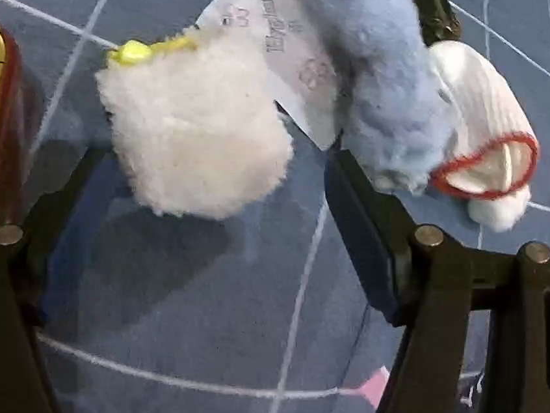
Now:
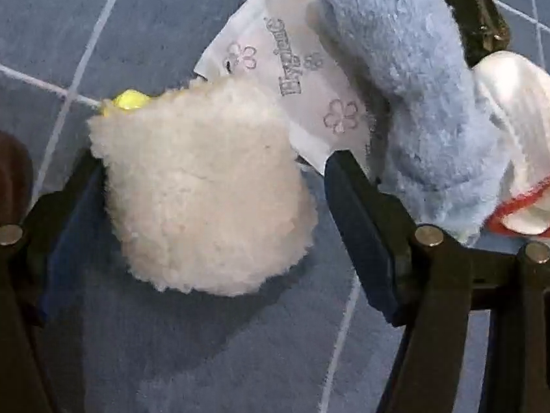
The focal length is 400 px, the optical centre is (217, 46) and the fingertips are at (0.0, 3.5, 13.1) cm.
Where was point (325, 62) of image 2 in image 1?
[304, 28]
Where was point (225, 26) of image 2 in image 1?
out of view
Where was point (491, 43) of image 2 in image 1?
[443, 33]
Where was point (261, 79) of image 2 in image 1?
[250, 36]
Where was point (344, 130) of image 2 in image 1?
[316, 86]
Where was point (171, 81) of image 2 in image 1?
[174, 30]
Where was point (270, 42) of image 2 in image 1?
[259, 8]
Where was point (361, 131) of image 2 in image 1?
[330, 88]
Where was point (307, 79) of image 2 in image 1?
[289, 40]
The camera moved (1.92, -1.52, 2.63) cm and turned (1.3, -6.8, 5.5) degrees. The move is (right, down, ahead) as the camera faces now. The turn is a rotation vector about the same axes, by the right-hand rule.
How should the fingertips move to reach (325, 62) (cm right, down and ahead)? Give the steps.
In image 1: (304, 28)
Lens distortion: small
Corrected for the turn = (304, 28) rotated by (-1.3, 6.8, -5.5) degrees = (353, 26)
Parallax in y = 26 − 62 = -36 px
Pixels from centre = 26 − 46 = -20 px
Depth = (focal length × move down − pixels from centre × move ahead) ÷ parallax = (400 × (-1.52) − (-20) × 2.63) ÷ (-36) = (-608 − (-52.6)) ÷ (-36) = -555.4 ÷ (-36) = 15.4 cm
Right of the camera = (x − centre x) × depth ÷ focal length = (325 − 217) × 15.4 ÷ 400 = 4.2 cm
Down from the camera = (y − centre y) × depth ÷ focal length = (62 − 46) × 15.4 ÷ 400 = 0.6 cm
Offset = (right, down, depth) − fingertips = (4.2, 0.6, 15.4) − (0.0, 3.5, 13.1) = (4.2, -2.9, 2.3) cm
Would closing now pinch that exact spot? no
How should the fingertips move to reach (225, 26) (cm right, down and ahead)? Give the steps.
In image 1: out of view, so can't triangulate
Estimated depth ≈ 15.4 cm
Right of the camera = (x − centre x) × depth ÷ focal length = (225 − 217) × 15.4 ÷ 400 = 0.3 cm
Down from the camera = (y − centre y) × depth ÷ focal length = (26 − 46) × 15.4 ÷ 400 = -0.8 cm
Offset = (right, down, depth) − fingertips = (0.3, -0.8, 15.4) − (0.0, 3.5, 13.1) = (0.3, -4.3, 2.3) cm
Would closing now pinch that exact spot? no
